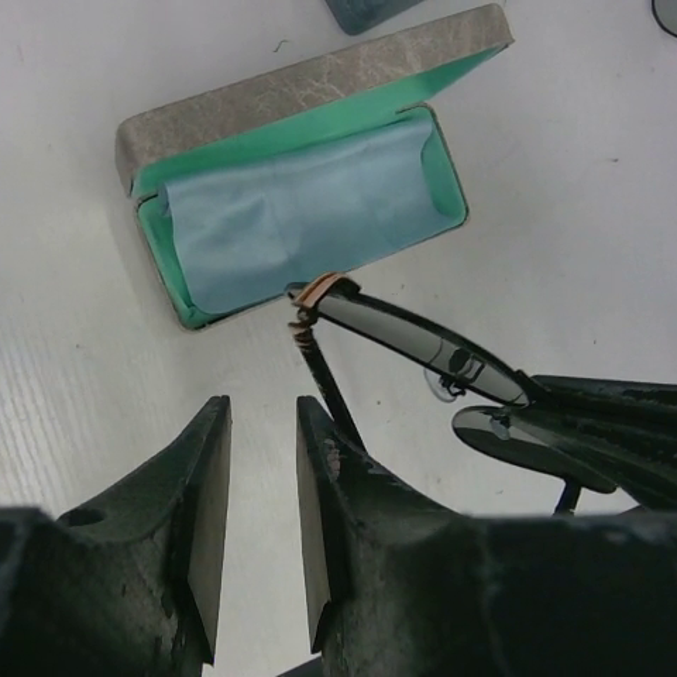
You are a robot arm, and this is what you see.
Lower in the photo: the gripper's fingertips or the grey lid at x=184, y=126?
the gripper's fingertips
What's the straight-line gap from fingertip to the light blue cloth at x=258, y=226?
0.135 m
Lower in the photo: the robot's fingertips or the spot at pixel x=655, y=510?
the spot at pixel x=655, y=510
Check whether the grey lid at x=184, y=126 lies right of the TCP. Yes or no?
no
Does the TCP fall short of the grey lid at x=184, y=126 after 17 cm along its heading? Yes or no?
no
